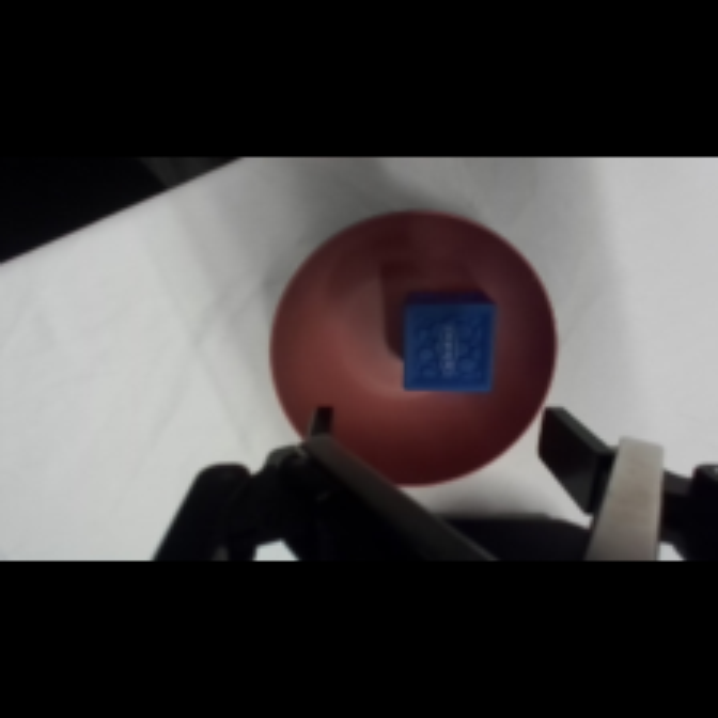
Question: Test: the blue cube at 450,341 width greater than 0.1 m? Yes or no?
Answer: no

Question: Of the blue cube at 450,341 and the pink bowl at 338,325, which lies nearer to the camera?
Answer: the blue cube

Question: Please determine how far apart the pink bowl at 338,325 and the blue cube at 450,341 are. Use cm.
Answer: approx. 8.6 cm

